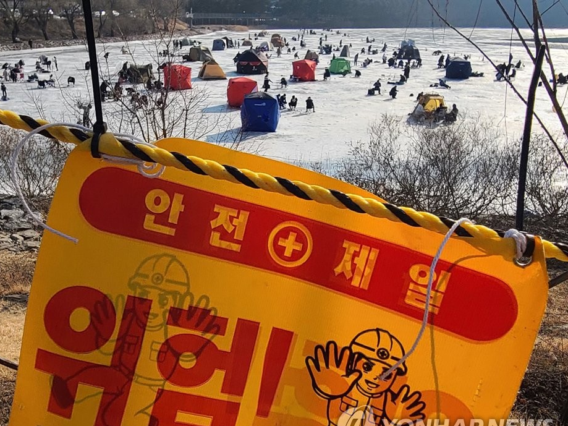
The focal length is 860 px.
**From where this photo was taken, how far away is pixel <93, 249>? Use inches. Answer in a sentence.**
Pixel <93, 249> sits 32.8 in from the camera.

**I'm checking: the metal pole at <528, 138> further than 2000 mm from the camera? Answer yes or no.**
no

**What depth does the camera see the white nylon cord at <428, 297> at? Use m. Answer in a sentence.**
Looking through the camera, the white nylon cord at <428, 297> is about 0.774 m away.

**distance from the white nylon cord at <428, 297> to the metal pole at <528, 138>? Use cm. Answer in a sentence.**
The distance separating the white nylon cord at <428, 297> and the metal pole at <528, 138> is roughly 21.2 cm.

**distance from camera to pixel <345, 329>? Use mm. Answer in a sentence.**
The camera sees pixel <345, 329> at a depth of 822 mm.

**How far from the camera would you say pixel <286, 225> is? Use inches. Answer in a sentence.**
Pixel <286, 225> is at a depth of 32.5 in.

